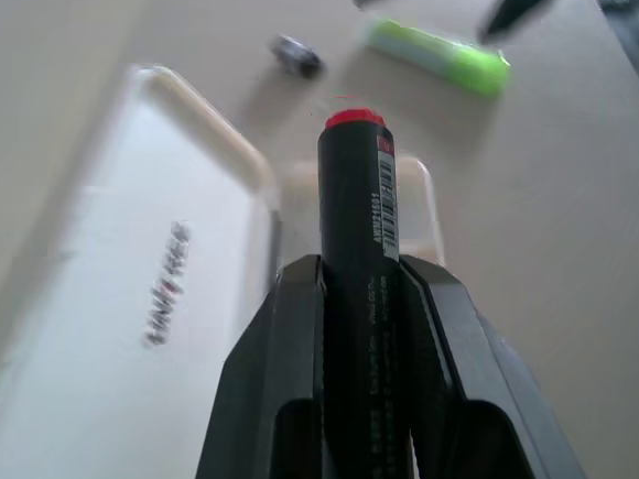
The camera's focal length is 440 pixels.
Between point (493, 368) and point (168, 95), the one lying at greater depth is point (168, 95).
Between point (497, 78) and point (484, 343), the more distant from the lens is point (497, 78).
Measured from the camera, the closer of point (401, 452) and point (191, 268) is point (401, 452).
The camera depth at point (415, 414) is 7.4 cm.
The segment joining point (401, 452) and point (191, 268) has a length of 14.1 cm.
